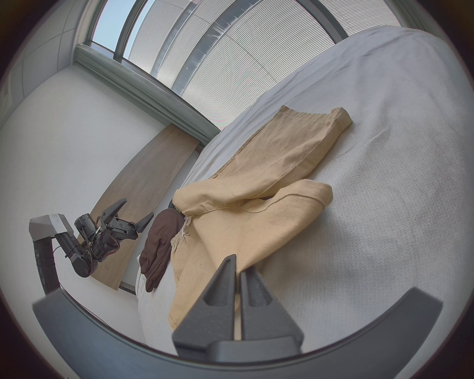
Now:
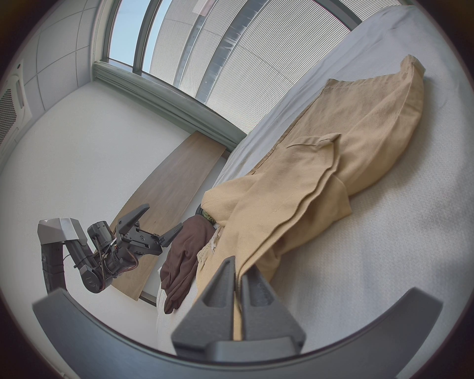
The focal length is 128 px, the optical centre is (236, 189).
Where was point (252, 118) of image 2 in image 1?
[227, 113]
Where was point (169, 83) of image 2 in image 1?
[147, 70]
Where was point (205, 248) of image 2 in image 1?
[177, 235]
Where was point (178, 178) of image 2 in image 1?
[152, 171]
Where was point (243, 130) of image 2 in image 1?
[217, 126]
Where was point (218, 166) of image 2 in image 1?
[190, 159]
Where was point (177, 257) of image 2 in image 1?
[154, 245]
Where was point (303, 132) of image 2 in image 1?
[251, 152]
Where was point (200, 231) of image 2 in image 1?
[173, 222]
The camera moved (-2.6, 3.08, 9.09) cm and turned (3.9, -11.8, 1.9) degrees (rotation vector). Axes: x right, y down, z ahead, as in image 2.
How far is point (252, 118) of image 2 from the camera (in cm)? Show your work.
Same point in image 1: (227, 113)
Lens distortion: too large to triangulate
Depth by eye ≈ 113.3 cm
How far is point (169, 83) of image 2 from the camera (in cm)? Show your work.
Same point in image 1: (147, 70)
Lens distortion: too large to triangulate
Depth by eye ≈ 106.2 cm
